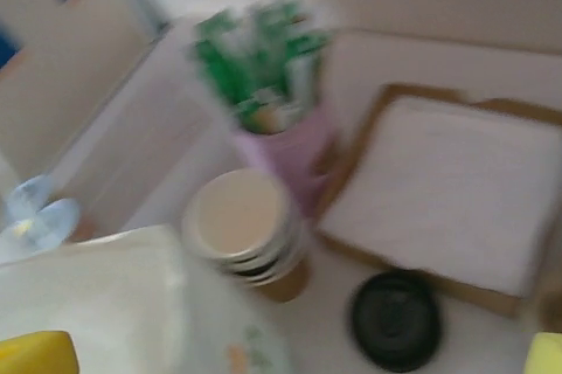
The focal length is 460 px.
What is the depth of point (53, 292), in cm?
29.7
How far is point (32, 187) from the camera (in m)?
0.641
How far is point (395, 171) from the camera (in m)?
0.520
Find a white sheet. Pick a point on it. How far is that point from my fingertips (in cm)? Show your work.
Where the fingertips would meet: pixel (301, 355), depth ≈ 9.4 cm
White sheet: pixel (456, 186), depth ≈ 48.5 cm
Ahead = object depth − fingertip depth = 48.5 − 9.4 = 39.1 cm
Right of the fingertips ≈ 17.0 cm
Down from the fingertips ≈ -3.9 cm
Straight-line distance = √(ahead² + right² + down²) = √(39.1² + 17.0² + (-3.9)²) = 42.8 cm
